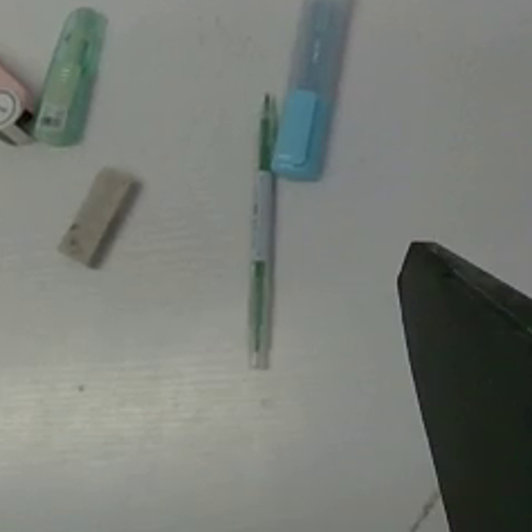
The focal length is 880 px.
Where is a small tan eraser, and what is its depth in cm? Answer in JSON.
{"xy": [117, 187], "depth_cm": 48.1}
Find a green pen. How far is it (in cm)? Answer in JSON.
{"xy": [261, 216], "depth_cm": 46.2}
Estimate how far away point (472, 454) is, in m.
0.113
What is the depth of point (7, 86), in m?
0.507
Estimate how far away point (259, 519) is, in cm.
41.7
